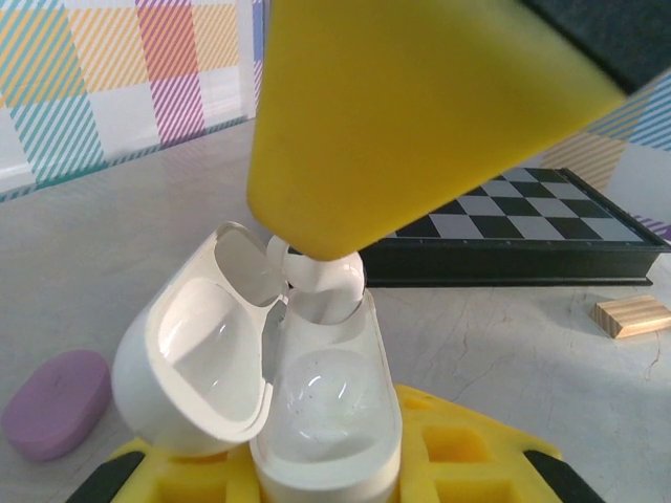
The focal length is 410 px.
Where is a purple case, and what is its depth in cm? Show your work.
Position in the image: (58, 403)
Opposite edges: (30, 378), (91, 431)
Size in the image = √((91 − 30)² + (431 − 378)²) = 81 px
True size ≈ 4.6 cm
Distance from the camera = focal length × true size / size in the image = 410 × 4.6 / 81 = 23.3 cm
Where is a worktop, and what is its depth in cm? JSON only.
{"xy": [504, 346], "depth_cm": 31.4}
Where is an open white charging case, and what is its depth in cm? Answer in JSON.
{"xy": [325, 419], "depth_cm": 6.3}
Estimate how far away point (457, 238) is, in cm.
35.8
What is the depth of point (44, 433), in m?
0.207
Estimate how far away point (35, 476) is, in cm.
21.1
